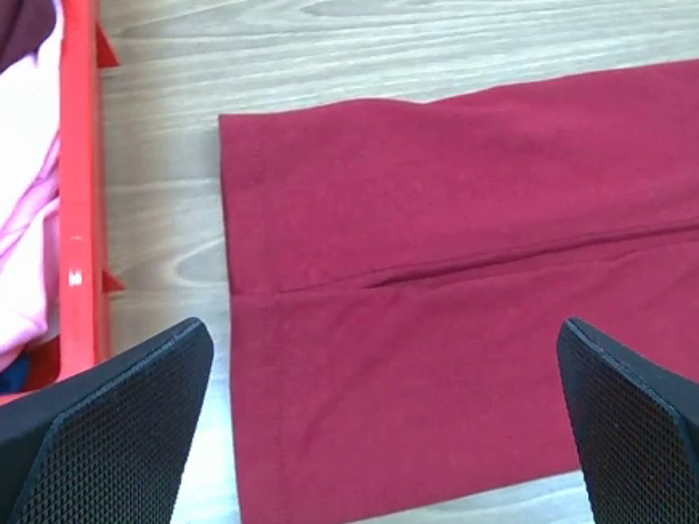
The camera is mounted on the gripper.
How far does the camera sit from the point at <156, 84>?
Around 40.1cm.
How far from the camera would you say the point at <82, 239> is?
It's about 28.4cm away.
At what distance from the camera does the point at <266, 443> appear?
Looks like 32.6cm.
